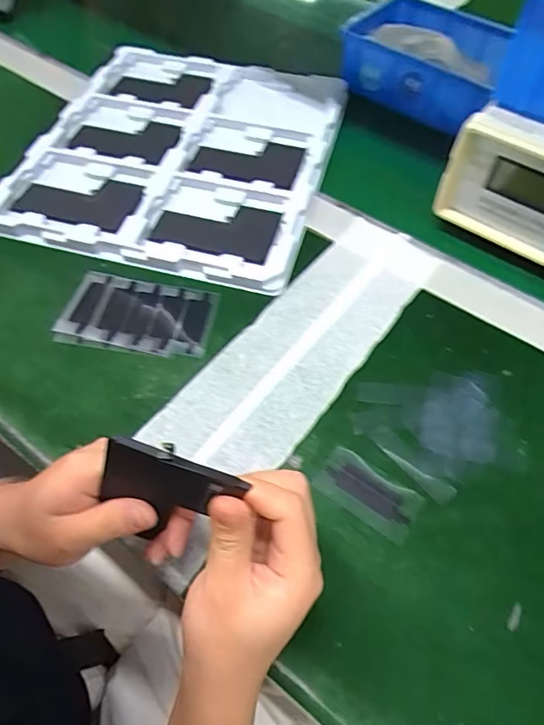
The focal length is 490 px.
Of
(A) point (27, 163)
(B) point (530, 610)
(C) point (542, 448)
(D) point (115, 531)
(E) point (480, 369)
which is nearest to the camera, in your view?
(D) point (115, 531)

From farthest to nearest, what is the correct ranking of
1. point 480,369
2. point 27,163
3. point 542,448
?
point 27,163 > point 480,369 > point 542,448

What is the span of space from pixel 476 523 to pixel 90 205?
416 mm

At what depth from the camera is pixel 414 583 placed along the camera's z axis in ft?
0.948

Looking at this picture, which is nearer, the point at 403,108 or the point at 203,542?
the point at 203,542

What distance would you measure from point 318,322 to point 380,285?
66mm

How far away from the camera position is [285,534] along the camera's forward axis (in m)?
0.224

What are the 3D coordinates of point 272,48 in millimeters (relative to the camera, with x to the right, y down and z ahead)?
(1, -479, 745)

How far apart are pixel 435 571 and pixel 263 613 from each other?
125 millimetres

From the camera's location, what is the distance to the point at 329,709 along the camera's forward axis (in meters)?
0.255

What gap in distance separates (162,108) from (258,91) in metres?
0.122

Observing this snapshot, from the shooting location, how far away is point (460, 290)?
416mm

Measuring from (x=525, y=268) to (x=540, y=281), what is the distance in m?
0.017

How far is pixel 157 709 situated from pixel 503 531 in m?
0.295

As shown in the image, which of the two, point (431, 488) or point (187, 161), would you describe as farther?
point (187, 161)

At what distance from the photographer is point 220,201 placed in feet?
1.510

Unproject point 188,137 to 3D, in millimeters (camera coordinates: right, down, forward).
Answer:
(-85, -228, 494)

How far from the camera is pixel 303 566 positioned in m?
0.224

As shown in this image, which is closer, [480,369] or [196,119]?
[480,369]

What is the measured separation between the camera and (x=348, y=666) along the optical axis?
26.6 cm

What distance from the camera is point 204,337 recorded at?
15.12 inches

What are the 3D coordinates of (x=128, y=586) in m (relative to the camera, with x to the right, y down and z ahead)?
(-0.137, 0.214, 0.466)

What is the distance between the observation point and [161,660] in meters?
0.398
